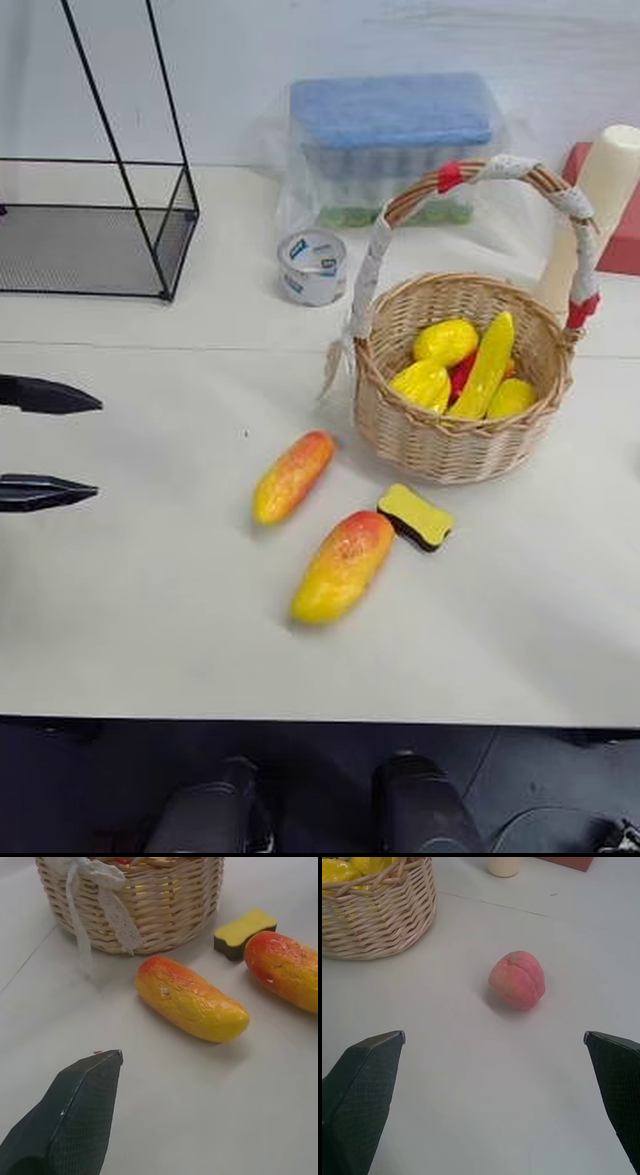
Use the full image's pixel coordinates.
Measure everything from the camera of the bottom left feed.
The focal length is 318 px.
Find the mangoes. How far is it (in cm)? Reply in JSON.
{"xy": [190, 999], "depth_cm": 23.8}
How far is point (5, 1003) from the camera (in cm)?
30.0
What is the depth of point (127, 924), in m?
0.29
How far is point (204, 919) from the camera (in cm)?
32.9
